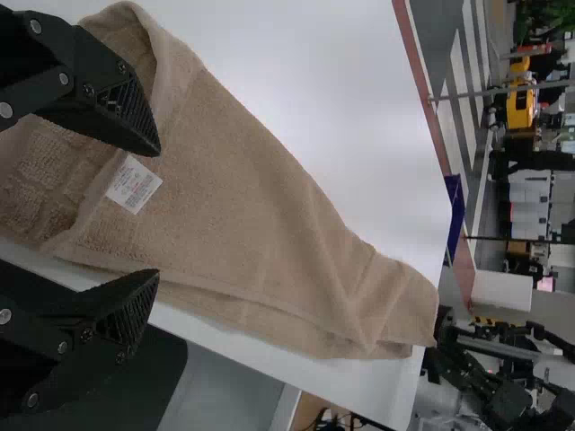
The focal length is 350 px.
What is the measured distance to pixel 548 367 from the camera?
9.329 feet

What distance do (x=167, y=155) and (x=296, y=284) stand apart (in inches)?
8.26

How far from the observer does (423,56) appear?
3383mm

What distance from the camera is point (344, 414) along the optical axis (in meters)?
2.047

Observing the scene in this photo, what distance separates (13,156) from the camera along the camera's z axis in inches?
7.07

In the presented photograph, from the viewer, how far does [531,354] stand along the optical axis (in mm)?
3004

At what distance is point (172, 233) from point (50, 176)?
0.294ft

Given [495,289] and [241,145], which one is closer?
[241,145]

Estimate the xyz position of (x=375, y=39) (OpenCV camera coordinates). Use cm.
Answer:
(13.6, -26.5, 53.9)

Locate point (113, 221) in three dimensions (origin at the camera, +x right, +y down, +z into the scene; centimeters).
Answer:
(-10.9, 0.6, 22.2)

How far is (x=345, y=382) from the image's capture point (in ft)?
1.700

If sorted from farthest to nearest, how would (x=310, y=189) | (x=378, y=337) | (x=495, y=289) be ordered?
1. (x=495, y=289)
2. (x=378, y=337)
3. (x=310, y=189)

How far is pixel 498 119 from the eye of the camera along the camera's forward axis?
673.3cm

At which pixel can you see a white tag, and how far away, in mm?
(133, 186), 232 mm

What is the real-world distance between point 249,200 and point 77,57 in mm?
212

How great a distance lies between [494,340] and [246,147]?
3.788 metres

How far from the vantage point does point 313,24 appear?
404 mm

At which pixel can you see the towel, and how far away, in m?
(243, 198), 0.320 m

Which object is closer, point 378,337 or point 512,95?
point 378,337
